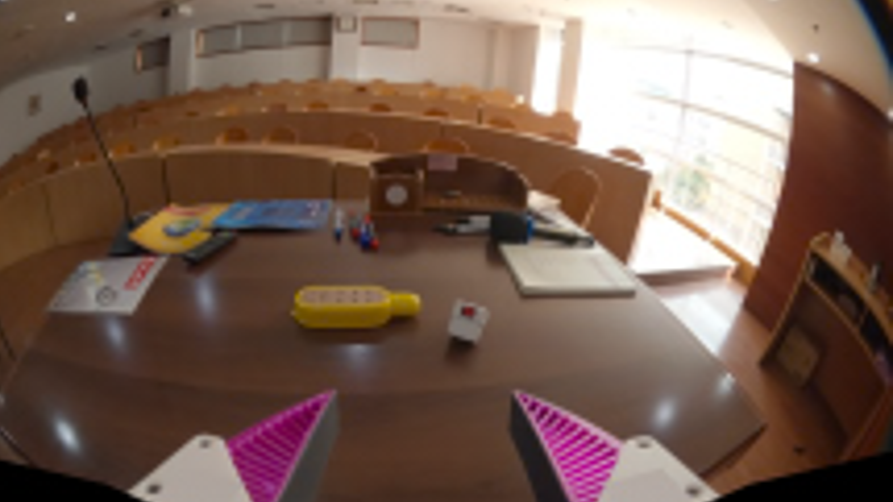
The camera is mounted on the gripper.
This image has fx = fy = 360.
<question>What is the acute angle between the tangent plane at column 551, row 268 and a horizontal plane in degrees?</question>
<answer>1</answer>
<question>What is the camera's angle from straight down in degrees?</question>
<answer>64</answer>
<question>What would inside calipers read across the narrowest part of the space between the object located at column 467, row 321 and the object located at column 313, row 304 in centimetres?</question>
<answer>6.1</answer>
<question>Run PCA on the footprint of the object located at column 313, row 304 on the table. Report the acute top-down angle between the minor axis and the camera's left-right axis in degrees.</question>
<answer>75</answer>
